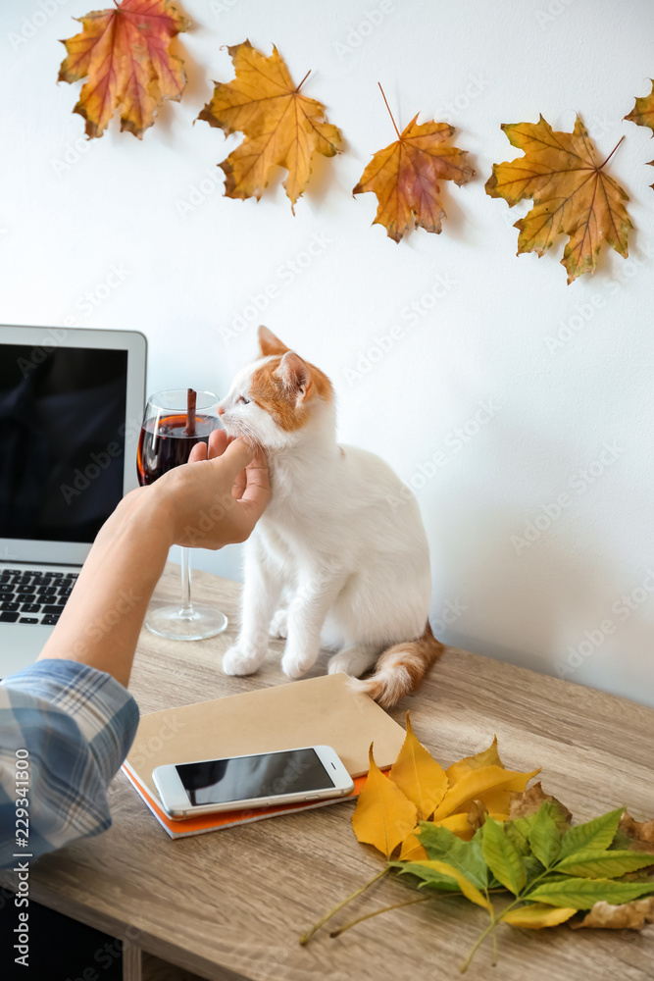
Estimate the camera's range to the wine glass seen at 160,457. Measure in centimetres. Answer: 92.8 centimetres
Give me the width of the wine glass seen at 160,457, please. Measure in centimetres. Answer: 6.5 centimetres
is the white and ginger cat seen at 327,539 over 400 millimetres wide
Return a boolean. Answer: False
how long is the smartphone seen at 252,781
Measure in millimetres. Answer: 126 millimetres
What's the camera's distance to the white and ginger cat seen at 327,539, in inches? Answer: 36.0 inches
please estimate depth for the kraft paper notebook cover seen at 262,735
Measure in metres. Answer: 0.807 metres
